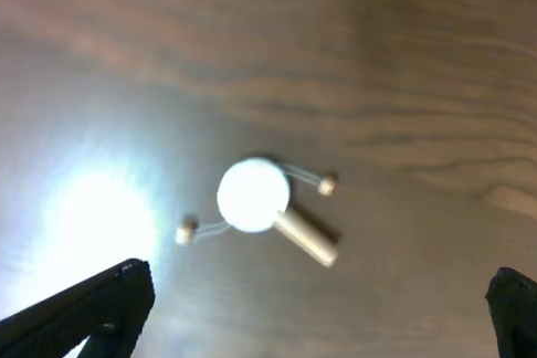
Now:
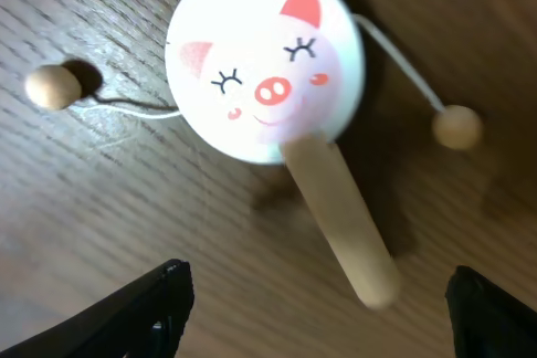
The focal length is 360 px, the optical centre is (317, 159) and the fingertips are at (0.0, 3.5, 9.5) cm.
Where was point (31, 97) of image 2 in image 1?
[178, 241]
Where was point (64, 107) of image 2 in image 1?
[190, 240]
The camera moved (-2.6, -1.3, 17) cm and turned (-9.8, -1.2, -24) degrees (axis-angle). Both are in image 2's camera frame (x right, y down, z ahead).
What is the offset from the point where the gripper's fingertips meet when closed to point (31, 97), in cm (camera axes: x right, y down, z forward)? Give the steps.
Same point in image 1: (178, 241)
Lens distortion: small
With the camera's turn undone = (178, 241) rotated by (9.8, 1.2, 24) degrees = (179, 119)
Parallax in x = 179 - 31 = 148 px
Pixels from centre = 179 - 317 = -138 px
Depth = (focal length × move right - pixels from centre × move ahead) / parallax = (360 × (-2.6) - (-138) × 17) / 148 = (-936 - (-2346)) / 148 = 1410 / 148 = 9.5 cm
Right of the camera = (x - centre x) × depth / focal length = (31 - 317) × 9.5 / 360 = -7.5 cm
Down from the camera = (y - centre y) × depth / focal length = (97 - 159) × 9.5 / 360 = -1.6 cm
Offset = (right, down, depth) - fingertips = (-7.5, -1.6, 9.5) - (0.0, 3.5, 9.5) = (-7.5, -5.1, 0.0) cm
Would closing now pinch that exact spot? no
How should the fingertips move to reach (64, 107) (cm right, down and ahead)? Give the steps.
Same point in image 1: (190, 240)
Lens distortion: small
With the camera's turn undone = (190, 240) rotated by (9.8, 1.2, 24) degrees = (191, 123)
Parallax in x = 191 - 64 = 127 px
Pixels from centre = 191 - 317 = -126 px
Depth = (focal length × move right - pixels from centre × move ahead) / parallax = (360 × (-2.6) - (-126) × 17) / 127 = (-936 - (-2142)) / 127 = 1206 / 127 = 9.5 cm
Right of the camera = (x - centre x) × depth / focal length = (64 - 317) × 9.5 / 360 = -6.7 cm
Down from the camera = (y - centre y) × depth / focal length = (107 - 159) × 9.5 / 360 = -1.4 cm
Offset = (right, down, depth) - fingertips = (-6.7, -1.4, 9.5) - (0.0, 3.5, 9.5) = (-6.7, -4.9, 0.0) cm
Would closing now pinch that exact spot? no
